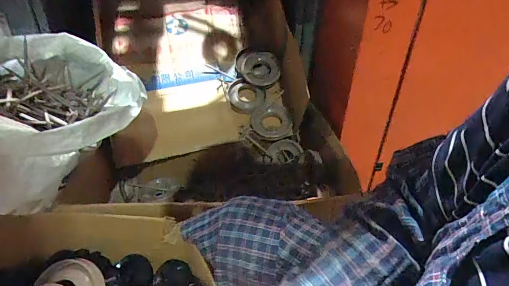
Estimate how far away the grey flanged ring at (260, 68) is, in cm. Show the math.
Endpoints: (235, 68), (280, 68)
Physical size ≈ 15.1 cm
Apparent size = 280 − 235 = 45 px
Focal length ≈ 330 px
Depth = focal length × physical size / apparent size = 330 × 15.1 / 45 = 110.7 cm
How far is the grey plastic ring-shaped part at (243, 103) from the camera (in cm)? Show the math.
Endpoints: (227, 95), (264, 95)
Physical size ≈ 12.1 cm
Apparent size = 264 − 227 = 37 px
Depth = focal length × physical size / apparent size = 330 × 12.1 / 37 = 107.9 cm
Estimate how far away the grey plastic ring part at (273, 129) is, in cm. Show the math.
Endpoints: (250, 123), (292, 123)
Physical size ≈ 13.1 cm
Apparent size = 292 − 250 = 42 px
Depth = focal length × physical size / apparent size = 330 × 13.1 / 42 = 102.9 cm
